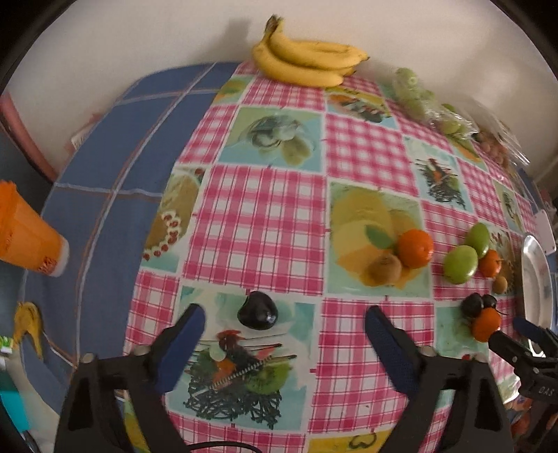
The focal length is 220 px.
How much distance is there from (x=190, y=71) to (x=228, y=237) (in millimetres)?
422

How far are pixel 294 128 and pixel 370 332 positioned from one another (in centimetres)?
24.3

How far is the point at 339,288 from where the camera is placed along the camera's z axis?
175 mm

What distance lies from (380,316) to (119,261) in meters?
0.225

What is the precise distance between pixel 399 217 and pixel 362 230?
0.051m

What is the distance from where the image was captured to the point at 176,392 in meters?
0.131

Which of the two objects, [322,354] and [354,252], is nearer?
[322,354]

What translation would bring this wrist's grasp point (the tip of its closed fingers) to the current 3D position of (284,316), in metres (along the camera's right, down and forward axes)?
(0.002, 0.022, 0.034)

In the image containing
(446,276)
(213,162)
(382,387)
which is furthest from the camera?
(213,162)

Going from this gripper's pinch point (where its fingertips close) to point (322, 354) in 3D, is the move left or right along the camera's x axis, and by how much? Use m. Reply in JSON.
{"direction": "right", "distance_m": 0.032}

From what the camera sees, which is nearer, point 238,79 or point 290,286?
point 290,286

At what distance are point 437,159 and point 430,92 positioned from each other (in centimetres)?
21.0

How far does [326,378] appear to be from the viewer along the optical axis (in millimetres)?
146

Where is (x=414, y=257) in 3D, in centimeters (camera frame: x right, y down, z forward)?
(11.7, 1.1, 16.4)

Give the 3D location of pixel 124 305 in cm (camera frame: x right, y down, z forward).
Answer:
(-14.7, 5.7, 15.4)

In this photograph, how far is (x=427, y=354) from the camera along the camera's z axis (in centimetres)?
6.2

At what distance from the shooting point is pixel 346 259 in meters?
0.185

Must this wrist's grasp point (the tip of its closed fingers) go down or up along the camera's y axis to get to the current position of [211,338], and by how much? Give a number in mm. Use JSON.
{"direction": "down", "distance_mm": 40}

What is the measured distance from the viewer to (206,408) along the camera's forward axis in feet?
0.424

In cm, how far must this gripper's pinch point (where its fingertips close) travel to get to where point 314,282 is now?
5.2

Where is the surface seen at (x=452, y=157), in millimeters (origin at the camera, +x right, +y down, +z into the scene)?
(294, -151, 260)

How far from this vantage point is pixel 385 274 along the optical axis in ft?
0.533

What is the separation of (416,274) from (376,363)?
0.316 ft

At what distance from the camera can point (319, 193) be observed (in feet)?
0.682

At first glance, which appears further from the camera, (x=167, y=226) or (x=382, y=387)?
(x=167, y=226)

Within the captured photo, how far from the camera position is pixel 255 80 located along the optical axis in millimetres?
296

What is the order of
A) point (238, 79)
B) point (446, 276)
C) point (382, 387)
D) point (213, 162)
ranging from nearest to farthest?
point (382, 387)
point (446, 276)
point (213, 162)
point (238, 79)
